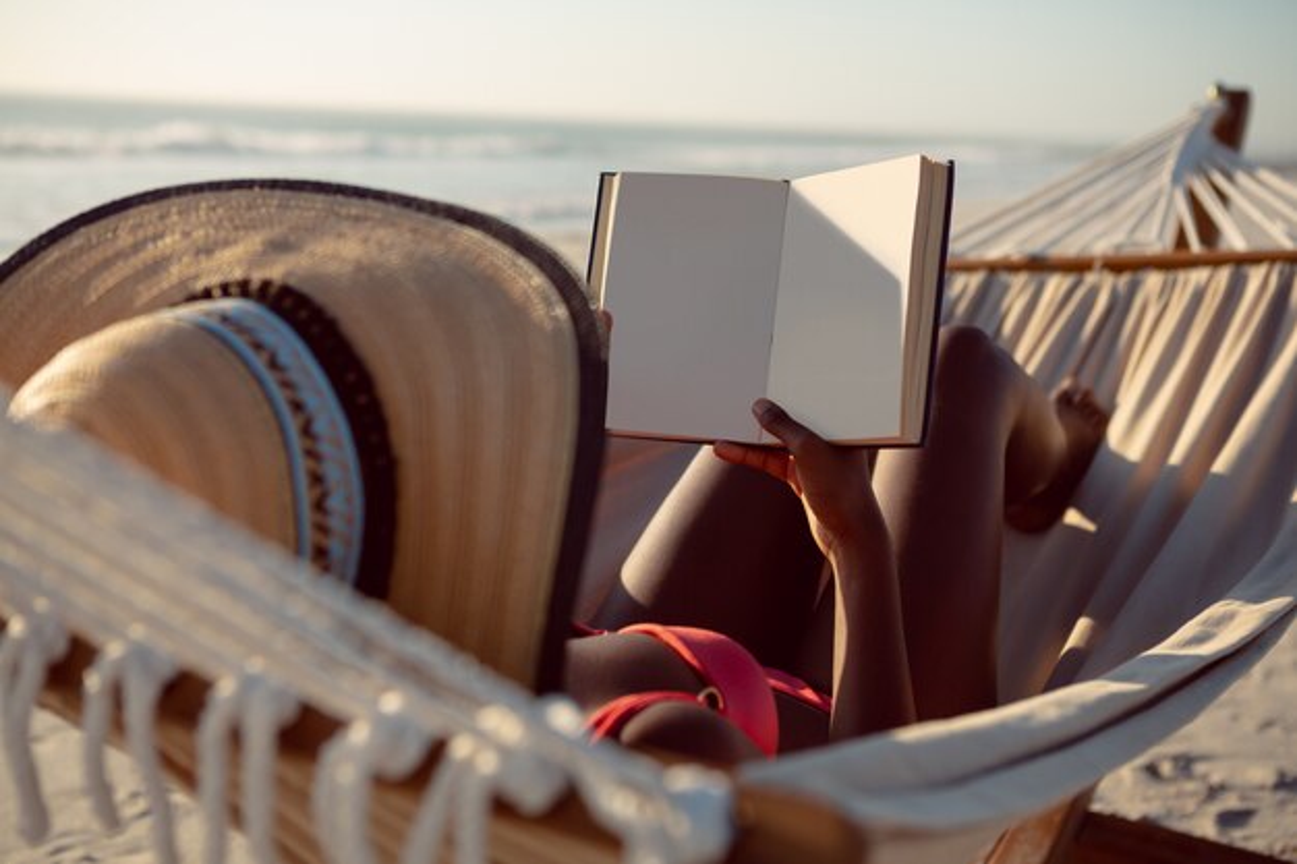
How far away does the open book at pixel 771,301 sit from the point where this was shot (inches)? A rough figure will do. About 60 inches.
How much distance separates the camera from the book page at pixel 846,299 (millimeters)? Estimated at 1434 millimeters.
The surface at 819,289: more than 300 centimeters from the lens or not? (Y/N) N
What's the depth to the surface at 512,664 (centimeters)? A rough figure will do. About 110 centimeters.
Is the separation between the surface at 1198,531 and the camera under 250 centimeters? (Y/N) Y
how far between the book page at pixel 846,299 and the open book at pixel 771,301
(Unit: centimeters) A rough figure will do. They're about 9 centimeters apart.
